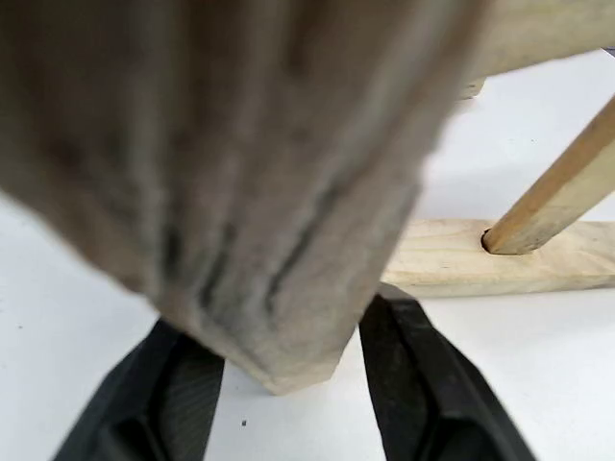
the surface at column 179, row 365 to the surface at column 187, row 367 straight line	3 mm
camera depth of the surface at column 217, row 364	76 mm
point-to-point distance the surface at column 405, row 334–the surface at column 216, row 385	49 mm
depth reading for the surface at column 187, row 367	65 mm
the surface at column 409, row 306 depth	71 mm
